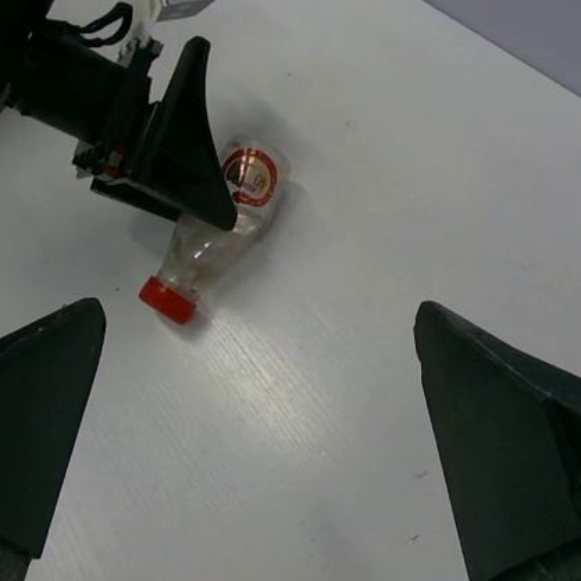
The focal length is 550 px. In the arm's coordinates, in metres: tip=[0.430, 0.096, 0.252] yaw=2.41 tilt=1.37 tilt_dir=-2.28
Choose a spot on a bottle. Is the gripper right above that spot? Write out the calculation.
Bottle: pixel (202, 253)
Spot straight below the gripper: (321, 442)
Gap right in the picture ≈ -0.080 m
Gap up in the picture ≈ 0.130 m
Picture right, in the arm's axes = (cos(yaw), sin(yaw)) = (cos(2.41), sin(2.41)) = (-0.744, 0.668)
Picture up, in the arm's axes = (-sin(yaw), cos(yaw)) = (-0.668, -0.744)
Move = gap right * picture right + gap up * picture up = -0.080 * (-0.744, 0.668) + 0.130 * (-0.668, -0.744) = (-0.027, -0.150) m
Goal = tip + move = (0.430, 0.096) + (-0.027, -0.150) = (0.403, -0.054) m
Length of the move = sqrt((-0.027)^2 + (-0.150)^2) = 0.152 m
Lined up (within 0.02 m)? 0.152 >= 0.02, so no
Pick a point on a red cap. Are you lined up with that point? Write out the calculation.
Red cap: pixel (161, 296)
Spot straight below the gripper: (321, 442)
Gap right in the picture ≈ -0.103 m
Gap up in the picture ≈ 0.093 m
Picture right, in the arm's axes = (cos(yaw), sin(yaw)) = (cos(2.41), sin(2.41)) = (-0.744, 0.668)
Picture up, in the arm's axes = (-sin(yaw), cos(yaw)) = (-0.668, -0.744)
Move = gap right * picture right + gap up * picture up = -0.103 * (-0.744, 0.668) + 0.093 * (-0.668, -0.744) = (0.015, -0.138) m
Goal = tip + move = (0.430, 0.096) + (0.015, -0.138) = (0.445, -0.042) m
Length of the move = sqrt(0.015^2 + (-0.138)^2) = 0.139 m
Lined up (within 0.02 m)? 0.139 >= 0.02, so no
